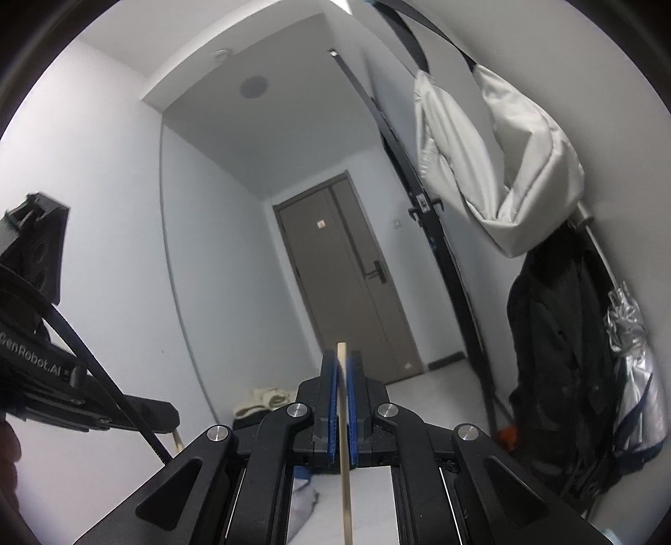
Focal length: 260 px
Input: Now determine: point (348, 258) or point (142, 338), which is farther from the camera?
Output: point (348, 258)
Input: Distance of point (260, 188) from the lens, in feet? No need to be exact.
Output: approximately 8 feet
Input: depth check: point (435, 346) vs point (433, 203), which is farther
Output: point (435, 346)
